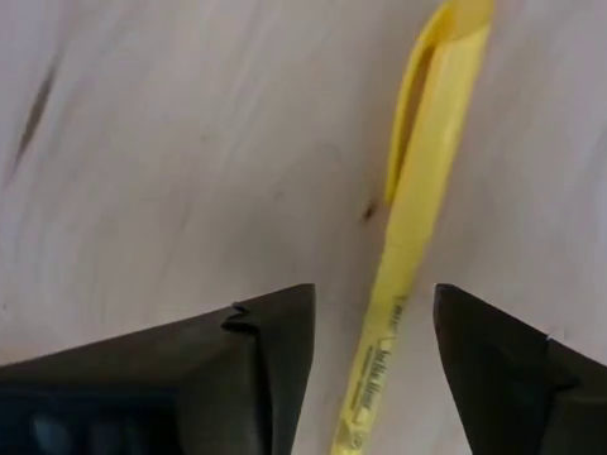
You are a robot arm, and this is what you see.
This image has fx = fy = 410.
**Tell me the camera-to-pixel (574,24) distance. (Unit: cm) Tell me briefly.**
The camera is separated from pixel (574,24) by 10.2 centimetres.

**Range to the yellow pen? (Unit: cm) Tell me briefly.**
The depth of the yellow pen is 10.4 centimetres.

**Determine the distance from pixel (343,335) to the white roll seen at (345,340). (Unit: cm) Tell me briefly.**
I don't see the white roll anywhere in the frame.

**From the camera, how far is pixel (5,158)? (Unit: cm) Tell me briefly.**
In camera coordinates, pixel (5,158) has a depth of 10.7 centimetres.

